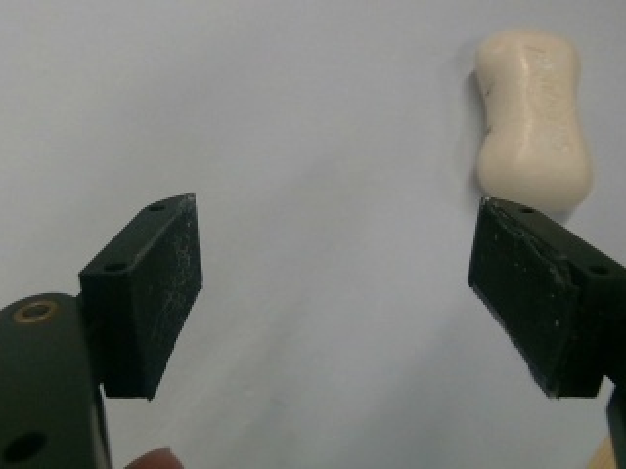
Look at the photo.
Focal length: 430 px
(1) Estimate depth: pixel (623, 182). (Unit: cm)
Solution: 22.0
(2) Can you estimate how far pixel (405, 333) is from pixel (623, 182), in cm?
Solution: 14.3
(3) Is pixel (405, 333) less than 40 centimeters away from where the picture was taken? Write 1 for yes and 0 for no.
Solution: 1
(4) Is pixel (302, 301) nearer than 30 centimeters to the camera or not? Write 1 for yes and 0 for no.
Solution: 1
(5) What depth would a depth sensor at the camera report for pixel (177, 102), in cm?
Solution: 21.5
(6) Compute the norm of the vector from pixel (100, 163) to pixel (177, 102). (Unit: cm)
Solution: 4.8
(7) Find the distance between pixel (18, 141) and the camera. (Unit: cm)
Solution: 20.2
